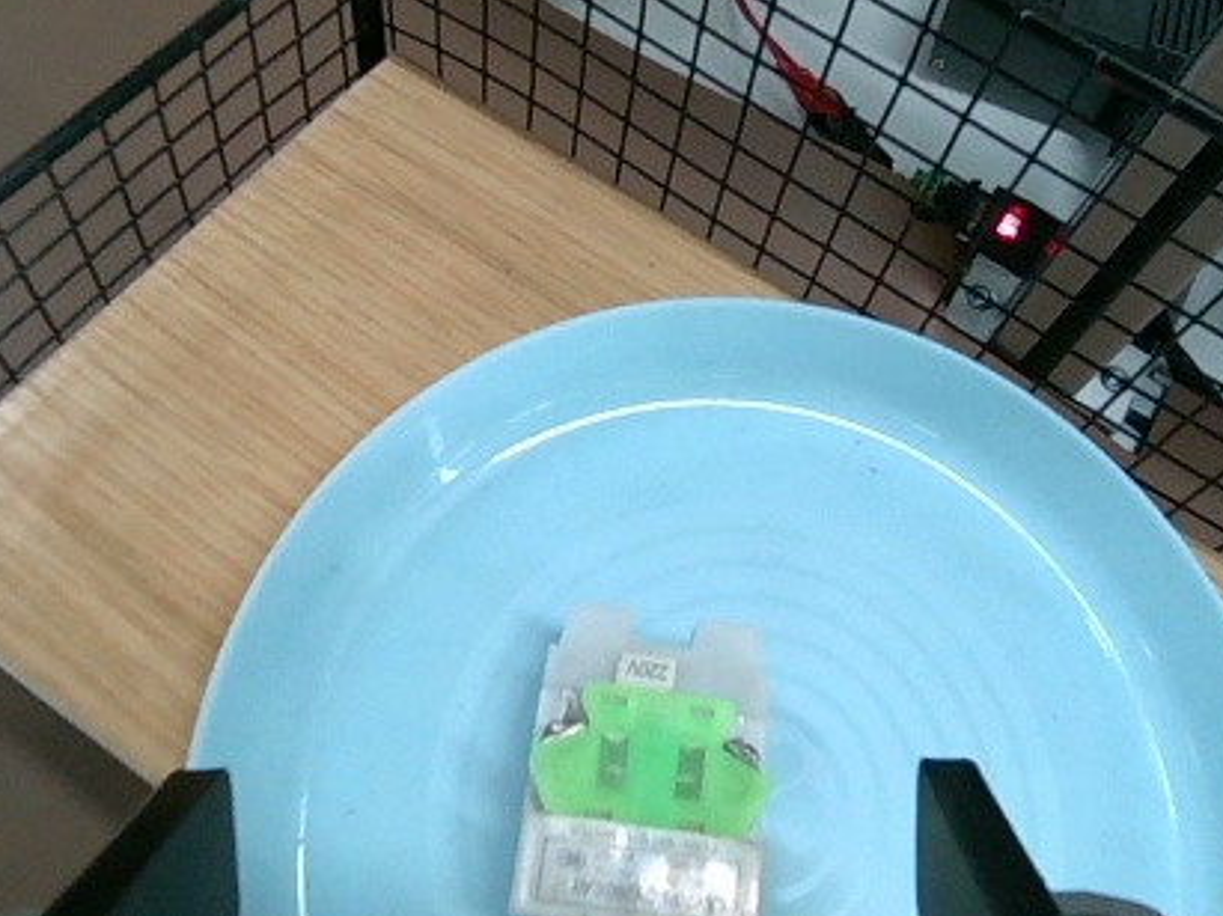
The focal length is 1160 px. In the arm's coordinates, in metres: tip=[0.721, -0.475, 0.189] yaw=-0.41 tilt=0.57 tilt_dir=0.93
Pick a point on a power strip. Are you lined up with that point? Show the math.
Power strip: at (641, 795)
Where the gripper would land: (578, 796)
Error right in the picture ≈ 0.009 m
Error up in the picture ≈ 0.000 m
Picture right, in the arm's axes = (cos(yaw), sin(yaw)) = (cos(-0.41), sin(-0.41)) = (0.917, -0.399)
Picture up, in the arm's axes = (-sin(yaw), cos(yaw)) = (0.399, 0.917)
Move = error right × picture right + error up × picture up = 0.009 × (0.917, -0.399) + 0.000 × (0.399, 0.917) = (0.008, -0.004) m
Goal = tip + move = (0.721, -0.475) + (0.008, -0.004) = (0.729, -0.479) m
Length of the move = √(0.008² + (-0.004)²) = 0.009 m
Lined up (within 0.02 m)? 0.009 < 0.02, so yes
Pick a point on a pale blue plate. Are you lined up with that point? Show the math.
Pale blue plate: at (885, 521)
Where the gripper would land: (578, 796)
Error right in the picture ≈ 0.062 m
Error up in the picture ≈ 0.054 m
Picture right, in the arm's axes = (cos(yaw), sin(yaw)) = (cos(-0.41), sin(-0.41)) = (0.917, -0.399)
Picture up, in the arm's axes = (-sin(yaw), cos(yaw)) = (0.399, 0.917)
Move = error right × picture right + error up × picture up = 0.062 × (0.917, -0.399) + 0.054 × (0.399, 0.917) = (0.078, 0.025) m
Goal = tip + move = (0.721, -0.475) + (0.078, 0.025) = (0.799, -0.450) m
Length of the move = √(0.078² + 0.025²) = 0.082 m
Lined up (within 0.02 m)? 0.082 ≥ 0.02, so no
